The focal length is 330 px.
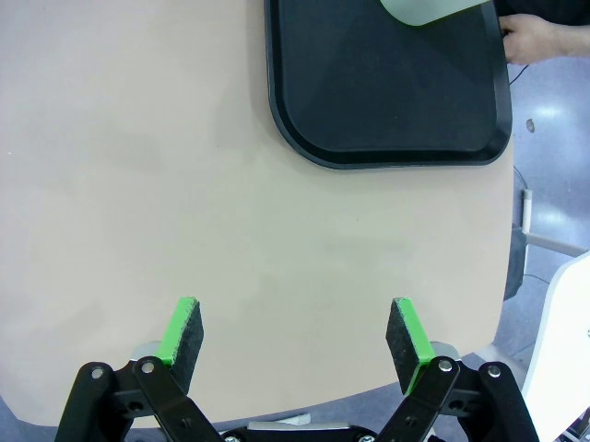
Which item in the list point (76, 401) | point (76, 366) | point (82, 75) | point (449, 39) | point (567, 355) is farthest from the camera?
point (567, 355)

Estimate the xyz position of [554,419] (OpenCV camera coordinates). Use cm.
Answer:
(63.7, 47.1, 53.6)

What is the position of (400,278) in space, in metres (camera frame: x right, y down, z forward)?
(0.103, 0.049, 0.315)

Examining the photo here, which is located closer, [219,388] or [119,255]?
[119,255]

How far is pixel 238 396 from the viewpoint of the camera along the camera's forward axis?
0.961ft

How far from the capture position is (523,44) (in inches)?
11.44

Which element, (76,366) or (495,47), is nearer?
(76,366)

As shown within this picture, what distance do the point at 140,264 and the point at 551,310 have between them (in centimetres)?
57.2

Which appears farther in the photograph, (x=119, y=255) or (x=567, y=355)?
(x=567, y=355)

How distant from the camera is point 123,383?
0.08 meters

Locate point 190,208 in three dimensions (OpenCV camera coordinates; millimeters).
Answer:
(-82, -16, 251)

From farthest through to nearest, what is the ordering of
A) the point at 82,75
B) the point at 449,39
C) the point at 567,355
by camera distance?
the point at 567,355
the point at 449,39
the point at 82,75

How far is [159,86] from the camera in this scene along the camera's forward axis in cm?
22.7

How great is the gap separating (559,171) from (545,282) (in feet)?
1.99

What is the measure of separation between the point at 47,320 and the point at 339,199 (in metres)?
0.28

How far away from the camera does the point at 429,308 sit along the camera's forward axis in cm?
33.4

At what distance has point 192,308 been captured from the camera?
0.12m

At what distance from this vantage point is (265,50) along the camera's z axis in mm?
243

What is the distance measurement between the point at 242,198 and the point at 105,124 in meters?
0.13

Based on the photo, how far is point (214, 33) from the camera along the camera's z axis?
0.23 m

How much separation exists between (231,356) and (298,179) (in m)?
0.17

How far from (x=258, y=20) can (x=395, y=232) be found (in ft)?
0.74

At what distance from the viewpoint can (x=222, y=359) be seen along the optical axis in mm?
281
